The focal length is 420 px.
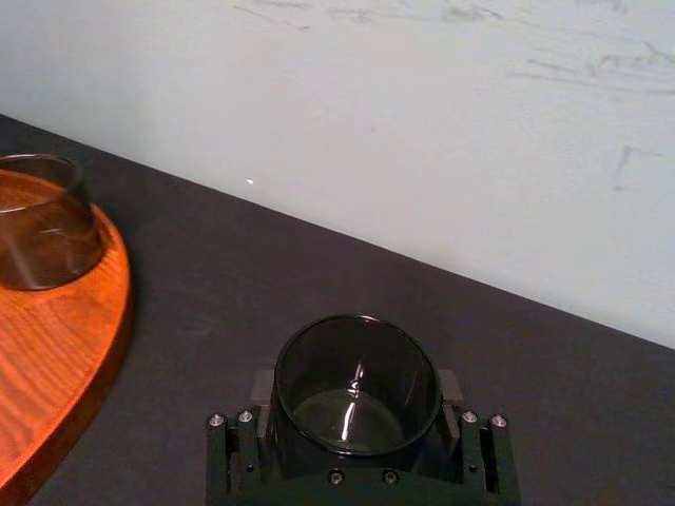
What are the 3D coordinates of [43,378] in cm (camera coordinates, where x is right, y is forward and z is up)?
(-15.2, 21.2, -6.2)

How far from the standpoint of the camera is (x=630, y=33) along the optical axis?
0.708ft

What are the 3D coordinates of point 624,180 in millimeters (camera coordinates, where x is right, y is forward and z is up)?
(176, 254, 49)

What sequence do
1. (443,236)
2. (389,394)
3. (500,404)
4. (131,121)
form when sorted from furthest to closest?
1. (131,121)
2. (443,236)
3. (500,404)
4. (389,394)

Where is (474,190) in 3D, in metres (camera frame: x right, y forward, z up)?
(0.095, 0.295, 0.049)

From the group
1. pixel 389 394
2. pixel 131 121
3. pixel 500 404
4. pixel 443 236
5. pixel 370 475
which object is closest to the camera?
pixel 370 475

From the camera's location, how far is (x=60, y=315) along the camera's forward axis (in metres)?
0.245

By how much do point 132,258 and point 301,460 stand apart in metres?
0.210

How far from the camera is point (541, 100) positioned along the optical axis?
9.77 inches

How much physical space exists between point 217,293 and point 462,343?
0.548 ft

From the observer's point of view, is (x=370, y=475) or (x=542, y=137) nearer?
(x=370, y=475)

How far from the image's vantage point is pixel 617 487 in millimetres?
209

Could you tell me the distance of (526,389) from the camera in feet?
0.824

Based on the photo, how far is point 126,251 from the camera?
305mm

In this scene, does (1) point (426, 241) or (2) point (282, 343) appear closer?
(2) point (282, 343)

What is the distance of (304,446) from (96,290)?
0.185m

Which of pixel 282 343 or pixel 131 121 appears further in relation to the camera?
pixel 131 121

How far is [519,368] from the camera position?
10.36 inches

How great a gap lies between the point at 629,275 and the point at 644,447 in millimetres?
113

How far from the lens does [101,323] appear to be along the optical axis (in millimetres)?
244

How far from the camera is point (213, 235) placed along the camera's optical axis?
33.1 centimetres

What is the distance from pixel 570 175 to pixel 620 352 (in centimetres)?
12.9

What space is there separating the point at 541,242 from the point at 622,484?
153 millimetres
